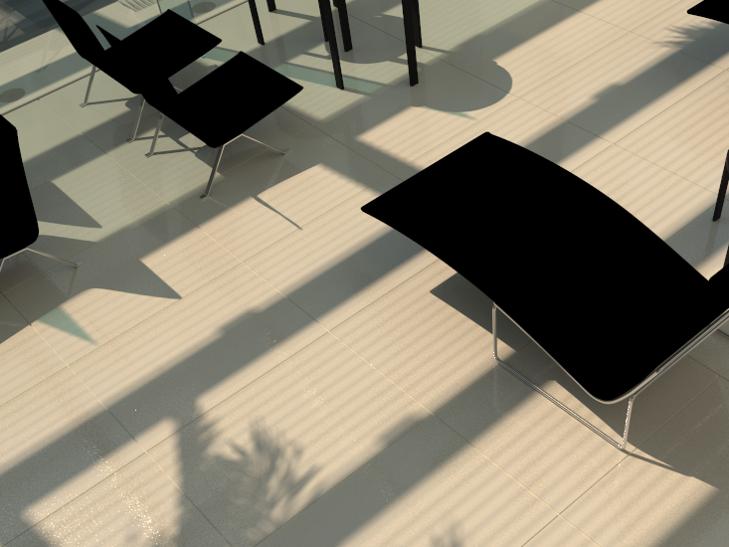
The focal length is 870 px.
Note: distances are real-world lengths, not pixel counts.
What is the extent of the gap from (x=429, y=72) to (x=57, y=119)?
2.65 m

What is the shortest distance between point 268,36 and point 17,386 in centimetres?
365

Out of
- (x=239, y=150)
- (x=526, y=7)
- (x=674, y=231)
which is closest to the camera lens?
(x=674, y=231)

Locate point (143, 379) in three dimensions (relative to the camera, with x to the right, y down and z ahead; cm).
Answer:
(-114, 55, 456)

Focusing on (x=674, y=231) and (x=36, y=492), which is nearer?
(x=36, y=492)

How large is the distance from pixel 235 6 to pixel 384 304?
3828 millimetres

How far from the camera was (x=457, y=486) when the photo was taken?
3780 mm

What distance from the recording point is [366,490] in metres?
3.83

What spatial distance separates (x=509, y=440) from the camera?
3941mm

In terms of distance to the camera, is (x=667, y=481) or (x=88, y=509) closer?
(x=667, y=481)

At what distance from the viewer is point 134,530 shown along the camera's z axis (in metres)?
3.84

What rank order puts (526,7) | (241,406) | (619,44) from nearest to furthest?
(241,406) < (619,44) < (526,7)

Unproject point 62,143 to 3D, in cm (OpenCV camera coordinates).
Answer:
(-206, -85, 640)

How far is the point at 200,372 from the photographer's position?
14.9 ft

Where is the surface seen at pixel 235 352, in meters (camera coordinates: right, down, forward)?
(-0.68, 0.42, 4.62)

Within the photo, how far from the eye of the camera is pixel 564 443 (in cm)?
389

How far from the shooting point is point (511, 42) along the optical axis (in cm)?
669

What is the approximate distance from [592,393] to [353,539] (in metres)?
1.24

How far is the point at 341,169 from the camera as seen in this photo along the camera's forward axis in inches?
227

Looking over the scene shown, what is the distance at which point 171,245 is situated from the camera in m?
5.39

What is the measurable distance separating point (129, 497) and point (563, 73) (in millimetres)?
4134

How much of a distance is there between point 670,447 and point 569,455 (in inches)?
18.1

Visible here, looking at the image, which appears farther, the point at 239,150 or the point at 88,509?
the point at 239,150
